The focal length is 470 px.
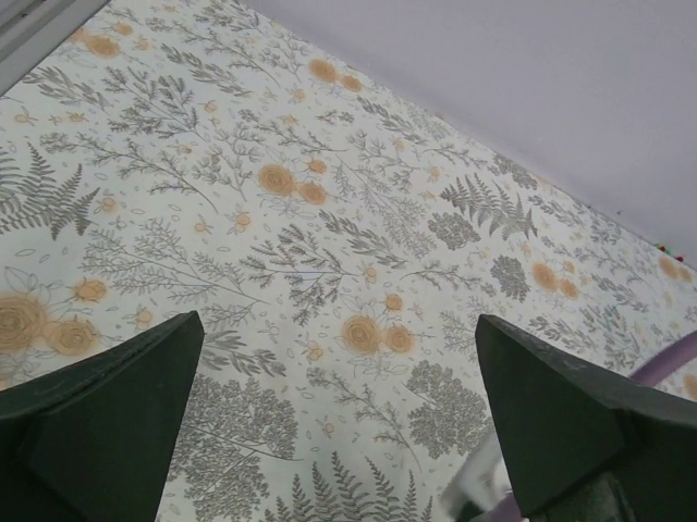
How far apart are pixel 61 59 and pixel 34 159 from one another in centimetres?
12.4

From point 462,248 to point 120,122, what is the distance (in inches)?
15.30

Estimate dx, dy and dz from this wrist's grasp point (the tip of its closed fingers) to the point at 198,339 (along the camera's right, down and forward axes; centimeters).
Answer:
(-4.3, 0.4, -0.5)

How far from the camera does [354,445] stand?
39.1cm

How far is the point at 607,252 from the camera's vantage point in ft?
2.249

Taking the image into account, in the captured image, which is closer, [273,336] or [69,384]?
[69,384]

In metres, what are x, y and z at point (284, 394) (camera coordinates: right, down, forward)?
(-0.053, 0.111, 0.386)

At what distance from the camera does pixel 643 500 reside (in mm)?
67

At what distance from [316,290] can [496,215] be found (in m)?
0.294

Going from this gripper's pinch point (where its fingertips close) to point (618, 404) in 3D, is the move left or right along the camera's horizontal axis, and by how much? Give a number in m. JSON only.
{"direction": "right", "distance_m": 0.049}

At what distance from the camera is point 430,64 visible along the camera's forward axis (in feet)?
2.046

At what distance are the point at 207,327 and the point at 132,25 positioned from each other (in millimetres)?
354

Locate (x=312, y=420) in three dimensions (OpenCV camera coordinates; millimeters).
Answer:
(-30, 132, 385)

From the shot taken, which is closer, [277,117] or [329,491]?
[329,491]

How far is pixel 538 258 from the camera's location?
2.005 feet

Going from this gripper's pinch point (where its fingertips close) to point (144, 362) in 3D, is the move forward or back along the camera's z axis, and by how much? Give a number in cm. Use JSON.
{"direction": "back", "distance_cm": 4.3}

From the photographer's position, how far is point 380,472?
15.30 inches

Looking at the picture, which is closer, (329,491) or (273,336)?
(329,491)

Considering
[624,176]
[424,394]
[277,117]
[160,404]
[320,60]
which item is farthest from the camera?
[624,176]

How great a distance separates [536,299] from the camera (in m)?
0.572

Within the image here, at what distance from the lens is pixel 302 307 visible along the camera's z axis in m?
0.430

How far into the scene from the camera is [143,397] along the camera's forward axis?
105mm

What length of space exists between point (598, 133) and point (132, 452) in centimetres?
70.6

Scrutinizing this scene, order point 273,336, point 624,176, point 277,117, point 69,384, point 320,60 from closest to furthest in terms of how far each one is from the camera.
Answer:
point 69,384, point 273,336, point 277,117, point 320,60, point 624,176

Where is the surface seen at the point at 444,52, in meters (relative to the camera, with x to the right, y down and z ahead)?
(0.124, -0.269, 0.605)

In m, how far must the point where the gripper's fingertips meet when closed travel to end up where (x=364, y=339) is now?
0.298

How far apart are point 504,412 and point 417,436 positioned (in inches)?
12.53
